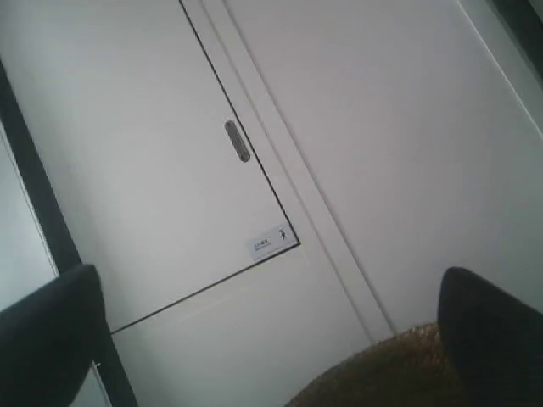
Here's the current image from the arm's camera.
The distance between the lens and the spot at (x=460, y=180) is 108 cm.
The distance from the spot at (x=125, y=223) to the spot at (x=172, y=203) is 18 cm.
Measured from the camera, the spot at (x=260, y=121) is 126 cm away.
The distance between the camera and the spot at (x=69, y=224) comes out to 145 cm.
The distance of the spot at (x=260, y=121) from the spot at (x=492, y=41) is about 65 cm.
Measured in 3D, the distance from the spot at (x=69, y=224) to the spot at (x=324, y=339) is 93 cm.
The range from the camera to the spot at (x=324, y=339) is 116 cm.
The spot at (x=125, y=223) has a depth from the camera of 138 cm.
